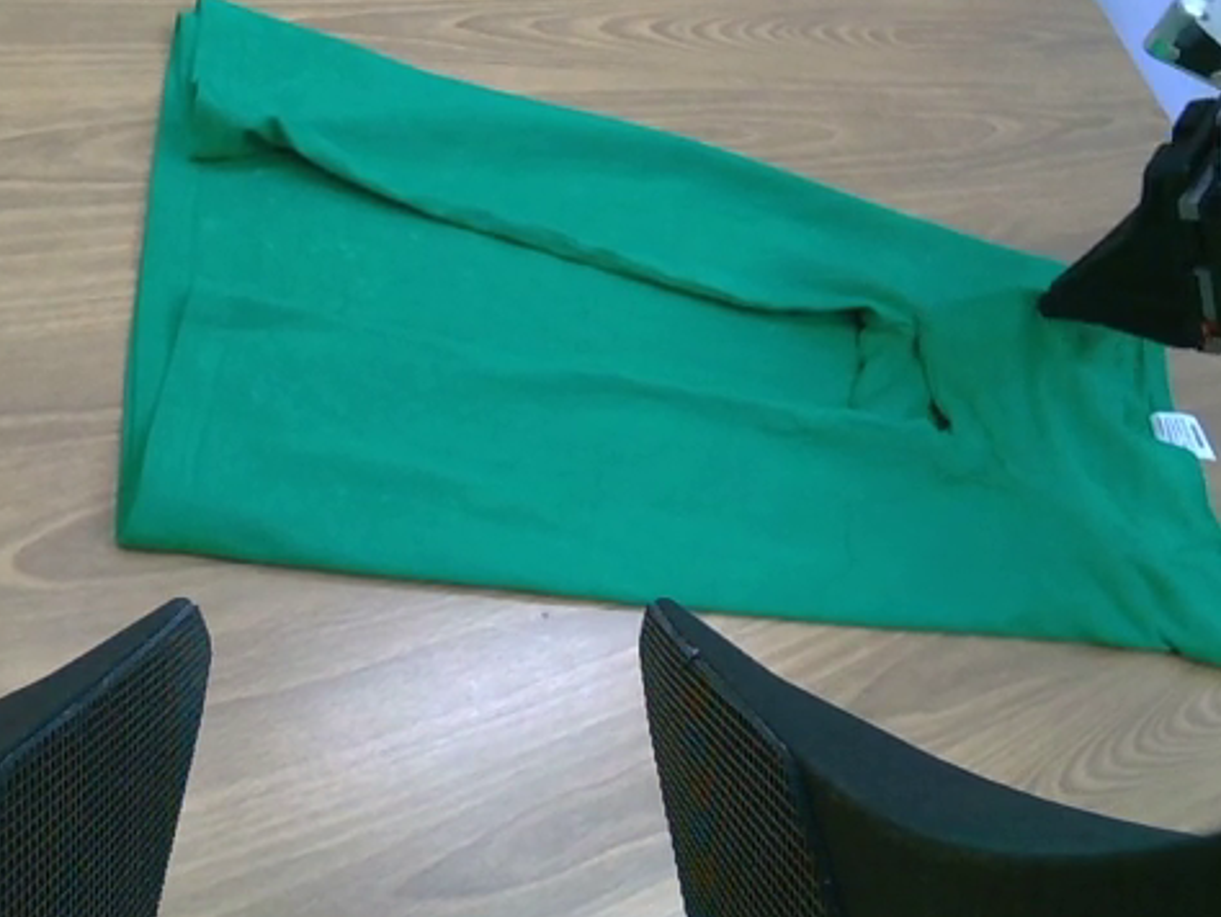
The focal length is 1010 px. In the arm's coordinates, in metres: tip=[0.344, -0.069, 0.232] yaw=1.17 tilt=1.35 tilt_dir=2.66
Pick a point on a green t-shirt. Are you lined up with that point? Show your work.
Green t-shirt: at (467, 333)
Spot straight below the gripper: (219, 812)
Gap right in the picture ≈ 0.086 m
Gap up in the picture ≈ 0.207 m
Picture right, in the arm's axes = (cos(yaw), sin(yaw)) = (cos(1.17), sin(1.17)) = (0.390, 0.921)
Picture up, in the arm's axes = (-sin(yaw), cos(yaw)) = (-0.921, 0.390)
Move = gap right × picture right + gap up × picture up = 0.086 × (0.390, 0.921) + 0.207 × (-0.921, 0.390) = (-0.157, 0.160) m
Target = tip + move = (0.344, -0.069) + (-0.157, 0.160) = (0.187, 0.091) m
Distance to move = √((-0.157)² + 0.160²) = 0.224 m
Lined up (within 0.02 m)? 0.224 ≥ 0.02, so no
